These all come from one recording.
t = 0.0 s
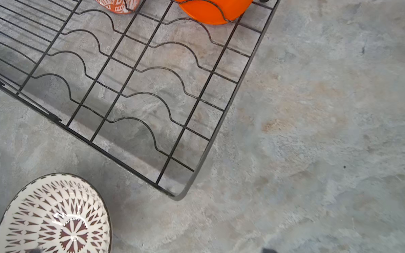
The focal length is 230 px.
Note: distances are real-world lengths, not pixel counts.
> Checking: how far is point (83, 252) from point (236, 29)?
Roughly 30.5 cm
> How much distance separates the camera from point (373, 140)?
Roughly 28.9 cm
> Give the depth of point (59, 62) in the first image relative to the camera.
Roughly 29.7 cm
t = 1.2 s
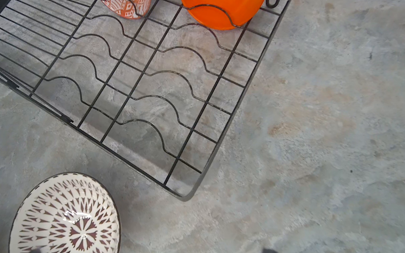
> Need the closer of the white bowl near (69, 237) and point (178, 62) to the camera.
The white bowl near (69, 237)
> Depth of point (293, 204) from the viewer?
Roughly 26.8 cm
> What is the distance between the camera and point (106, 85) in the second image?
Roughly 29.4 cm
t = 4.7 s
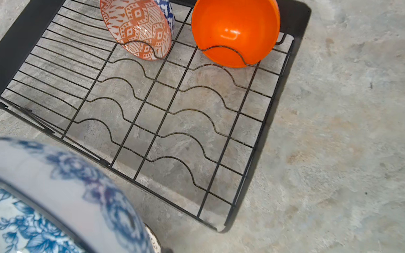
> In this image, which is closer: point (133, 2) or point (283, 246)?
Point (283, 246)
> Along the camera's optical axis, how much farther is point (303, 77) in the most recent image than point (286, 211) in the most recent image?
Roughly 6.6 cm
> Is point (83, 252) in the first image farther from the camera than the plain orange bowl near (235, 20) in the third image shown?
Nope
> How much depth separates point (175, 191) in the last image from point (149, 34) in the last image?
Roughly 5.9 cm
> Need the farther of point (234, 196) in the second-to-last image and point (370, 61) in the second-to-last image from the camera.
Point (370, 61) in the second-to-last image
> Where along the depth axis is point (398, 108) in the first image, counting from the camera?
Roughly 30.2 cm
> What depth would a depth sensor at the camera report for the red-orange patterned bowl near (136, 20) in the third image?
Roughly 35.6 cm
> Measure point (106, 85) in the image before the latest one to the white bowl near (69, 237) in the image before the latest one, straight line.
Roughly 18.5 cm
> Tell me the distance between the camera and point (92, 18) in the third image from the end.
Roughly 32.1 cm
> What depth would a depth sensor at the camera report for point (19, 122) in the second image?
Roughly 28.0 cm
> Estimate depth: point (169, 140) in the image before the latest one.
Roughly 28.2 cm
